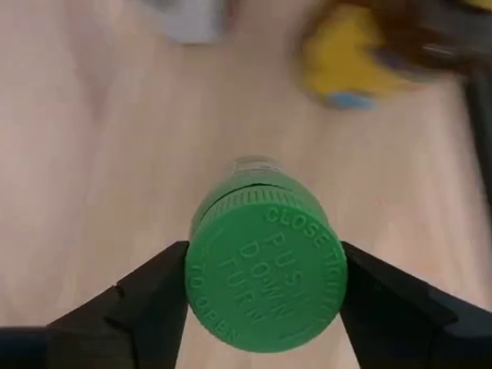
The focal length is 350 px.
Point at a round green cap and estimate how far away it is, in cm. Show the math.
Location: (266, 260)
Opposite edges: (265, 185), (265, 351)
Size in pixels = 351 - 185 = 166 px
Real size ≈ 4.4 cm
Distance = focal length * real size / size in pixels = 350 * 4.4 / 166 = 9.3 cm
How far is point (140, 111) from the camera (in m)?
0.215
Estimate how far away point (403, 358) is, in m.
0.069
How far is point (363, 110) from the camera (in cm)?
22.5
